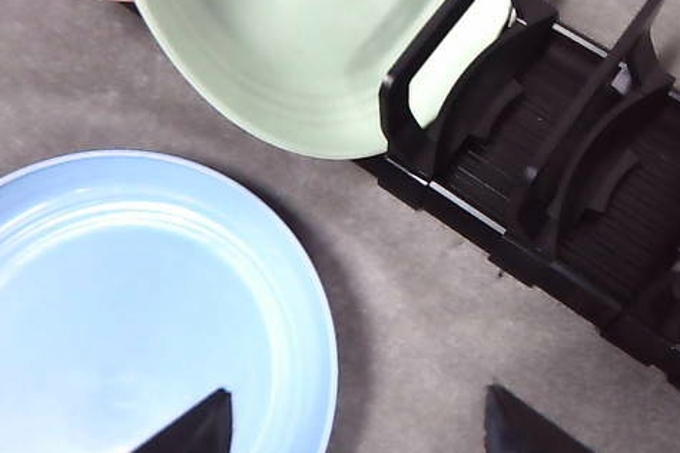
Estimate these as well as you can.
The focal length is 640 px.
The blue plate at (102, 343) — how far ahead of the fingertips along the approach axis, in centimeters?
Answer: around 14.6 cm
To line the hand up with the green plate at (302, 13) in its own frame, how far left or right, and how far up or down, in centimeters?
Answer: left by 2.3 cm, up by 6.8 cm
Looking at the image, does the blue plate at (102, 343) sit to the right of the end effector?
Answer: no
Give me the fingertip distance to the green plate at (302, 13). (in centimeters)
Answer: around 20.1 cm
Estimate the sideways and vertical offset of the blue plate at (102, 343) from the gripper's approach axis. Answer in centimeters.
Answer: left by 11.1 cm, down by 6.7 cm
